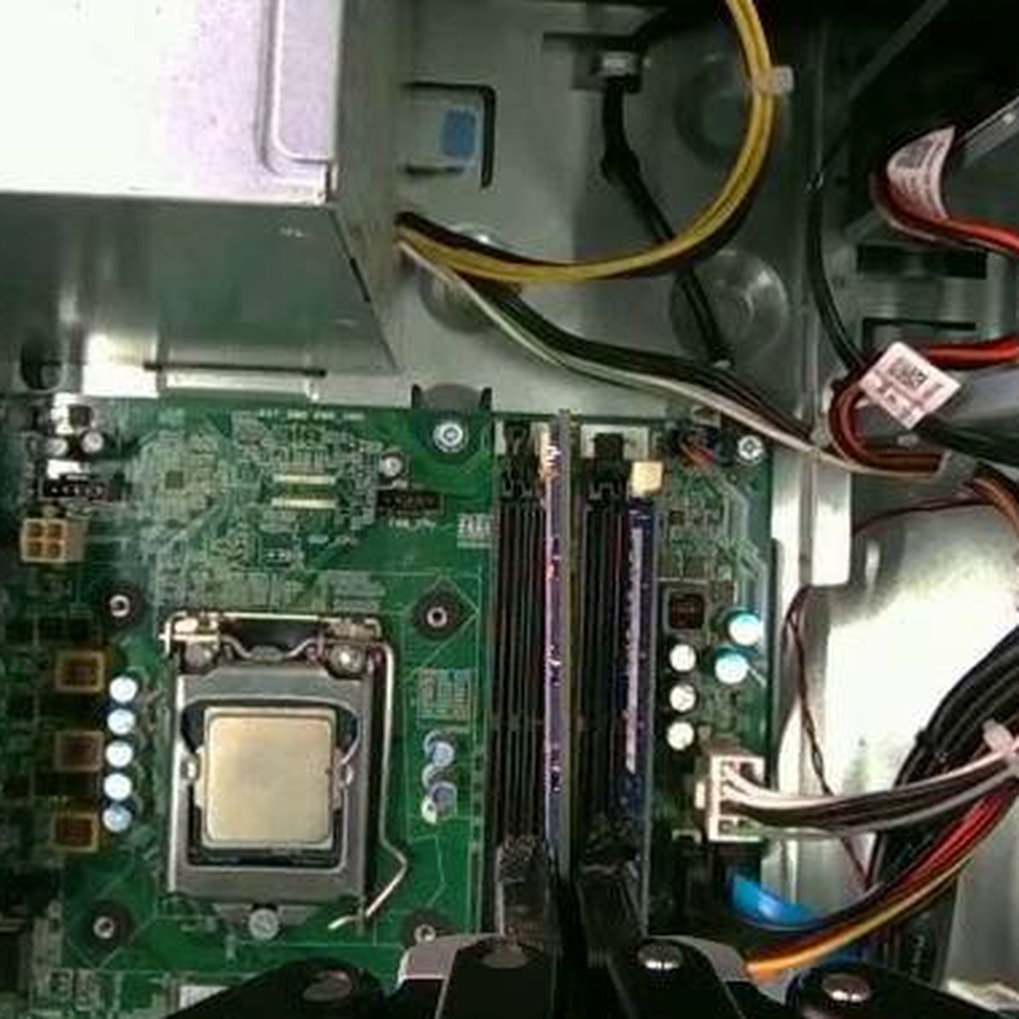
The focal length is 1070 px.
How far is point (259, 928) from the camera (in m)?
0.248
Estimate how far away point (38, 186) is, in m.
0.114
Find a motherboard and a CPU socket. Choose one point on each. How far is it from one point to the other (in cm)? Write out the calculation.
Motherboard: at (181, 700), depth ≈ 24.6 cm
CPU socket: at (280, 695), depth ≈ 24.7 cm
Difference in the image plane ≈ 2.3 cm
Depth difference = 24.7 - 24.6 = 0.1 cm
Straight-line distance = √(difference in the image plane² + depth difference²) = √(2.3² + 0.1²) = 2.3 cm
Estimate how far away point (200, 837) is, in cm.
24.6
